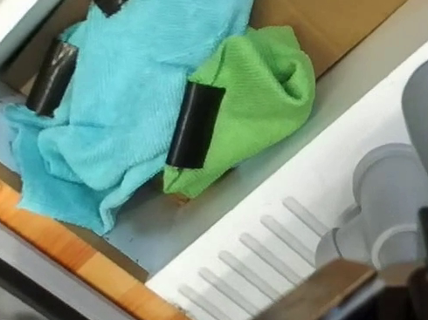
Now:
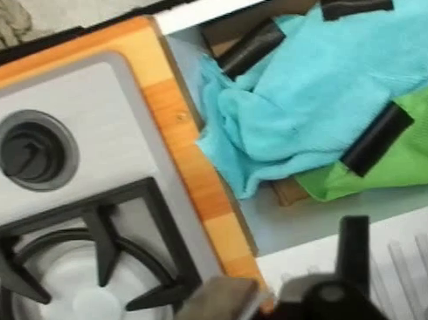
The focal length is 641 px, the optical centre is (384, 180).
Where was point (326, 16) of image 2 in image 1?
[106, 11]
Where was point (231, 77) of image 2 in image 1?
[48, 113]
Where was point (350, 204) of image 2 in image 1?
[219, 191]
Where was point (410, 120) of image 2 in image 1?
[220, 90]
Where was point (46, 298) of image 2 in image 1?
out of view
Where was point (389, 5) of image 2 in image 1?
out of view
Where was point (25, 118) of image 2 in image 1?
out of view
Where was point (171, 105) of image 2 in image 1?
out of view
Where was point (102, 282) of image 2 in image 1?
out of view
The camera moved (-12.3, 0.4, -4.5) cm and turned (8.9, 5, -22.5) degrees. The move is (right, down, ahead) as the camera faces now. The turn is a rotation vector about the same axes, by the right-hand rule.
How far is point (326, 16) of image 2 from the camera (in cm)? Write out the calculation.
Match in image 1: (106, 11)
Lens distortion: small
Without the rotation = (106, 11) rotated by (-8.9, -5, 22.5) degrees = (119, 5)
Parallax in x = 119 - 326 = -207 px
Pixels from centre = 119 - 384 = -265 px
Depth = (focal length * move right - pixels from centre * move ahead) / parallax = (641 * (-12.3) - (-265) * (-4.5)) / (-207) = (-7884.3 - 1192.5) / (-207) = -9076.8 / (-207) = 43.8 cm
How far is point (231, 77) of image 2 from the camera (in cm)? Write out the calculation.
Match in image 1: (48, 113)
Lens distortion: small
Without the rotation = (48, 113) rotated by (-8.9, -5, 22.5) degrees = (17, 72)
Parallax in x = 17 - 231 = -214 px
Pixels from centre = 17 - 384 = -367 px
Depth = (focal length * move right - pixels from centre * move ahead) / parallax = (641 * (-12.3) - (-367) * (-4.5)) / (-214) = (-7884.3 - 1651.5) / (-214) = -9535.8 / (-214) = 44.6 cm
